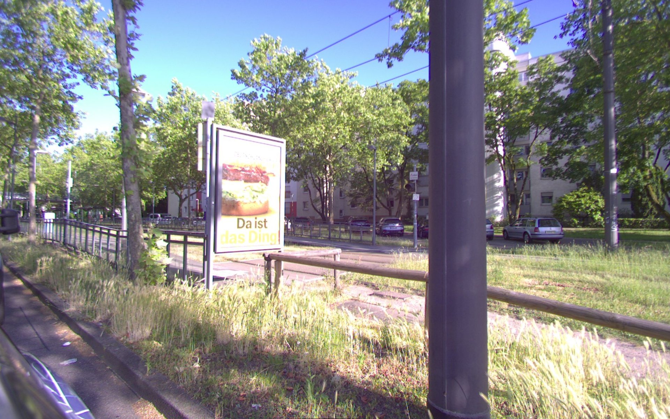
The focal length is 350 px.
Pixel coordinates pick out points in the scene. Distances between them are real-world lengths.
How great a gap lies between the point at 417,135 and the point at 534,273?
3290 cm

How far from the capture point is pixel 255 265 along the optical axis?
32.9ft

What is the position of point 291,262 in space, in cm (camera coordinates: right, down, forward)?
(-114, 159, 1046)

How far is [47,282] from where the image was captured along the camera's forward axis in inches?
274

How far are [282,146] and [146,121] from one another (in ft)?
7.49

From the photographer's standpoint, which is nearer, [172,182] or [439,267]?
[439,267]

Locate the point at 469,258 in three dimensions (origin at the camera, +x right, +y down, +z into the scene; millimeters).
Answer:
(4417, 1532, 11033)

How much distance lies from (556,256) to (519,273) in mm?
4823

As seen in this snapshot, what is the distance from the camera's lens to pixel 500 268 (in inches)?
359

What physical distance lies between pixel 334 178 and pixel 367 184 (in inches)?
311

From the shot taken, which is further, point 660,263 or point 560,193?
point 560,193

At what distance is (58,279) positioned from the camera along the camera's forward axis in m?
6.83

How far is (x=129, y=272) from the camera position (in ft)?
26.5

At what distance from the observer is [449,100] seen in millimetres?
1970

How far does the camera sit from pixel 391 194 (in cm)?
4566

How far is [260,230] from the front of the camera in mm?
5884

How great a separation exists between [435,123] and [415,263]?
24.0ft

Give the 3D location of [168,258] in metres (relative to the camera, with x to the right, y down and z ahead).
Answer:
(-2.52, 0.76, 5.44)

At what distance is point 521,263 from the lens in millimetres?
9966

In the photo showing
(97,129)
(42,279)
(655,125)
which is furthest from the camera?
(97,129)

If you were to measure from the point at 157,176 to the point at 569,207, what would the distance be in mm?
47395

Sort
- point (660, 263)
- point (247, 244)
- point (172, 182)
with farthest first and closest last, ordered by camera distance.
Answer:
point (172, 182) → point (660, 263) → point (247, 244)
